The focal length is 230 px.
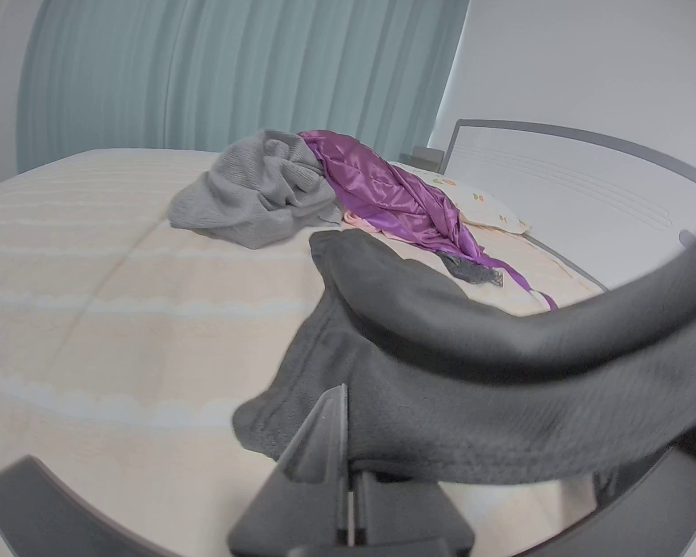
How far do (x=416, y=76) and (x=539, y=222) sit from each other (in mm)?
1236

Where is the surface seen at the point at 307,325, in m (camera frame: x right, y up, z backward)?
(-0.027, -0.031, -0.153)

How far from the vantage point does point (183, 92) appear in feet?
3.04

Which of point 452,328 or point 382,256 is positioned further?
point 382,256

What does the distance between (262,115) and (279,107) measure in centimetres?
11.2

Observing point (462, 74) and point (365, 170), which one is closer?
point (365, 170)

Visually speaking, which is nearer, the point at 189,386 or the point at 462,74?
the point at 189,386

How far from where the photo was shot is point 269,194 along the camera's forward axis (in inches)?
9.28

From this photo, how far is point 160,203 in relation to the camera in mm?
276

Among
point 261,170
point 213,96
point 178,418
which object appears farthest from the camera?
point 213,96

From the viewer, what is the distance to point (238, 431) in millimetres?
88

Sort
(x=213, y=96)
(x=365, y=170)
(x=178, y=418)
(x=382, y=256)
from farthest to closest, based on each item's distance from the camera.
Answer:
(x=213, y=96) > (x=365, y=170) > (x=382, y=256) > (x=178, y=418)

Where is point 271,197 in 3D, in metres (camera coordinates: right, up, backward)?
(-0.084, 0.088, -0.239)

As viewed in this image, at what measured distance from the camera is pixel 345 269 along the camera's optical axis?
0.18 metres

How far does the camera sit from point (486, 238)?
0.55 meters

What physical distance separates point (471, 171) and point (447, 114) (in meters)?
0.56

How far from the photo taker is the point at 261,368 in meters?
0.12

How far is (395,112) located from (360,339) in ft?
5.36

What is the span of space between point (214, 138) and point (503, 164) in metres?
1.54

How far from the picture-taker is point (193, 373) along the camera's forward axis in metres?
0.11

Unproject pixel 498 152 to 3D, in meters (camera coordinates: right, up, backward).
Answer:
(0.666, 0.559, -0.832)

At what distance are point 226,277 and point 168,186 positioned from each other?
336 millimetres

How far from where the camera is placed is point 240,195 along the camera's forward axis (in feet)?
0.70
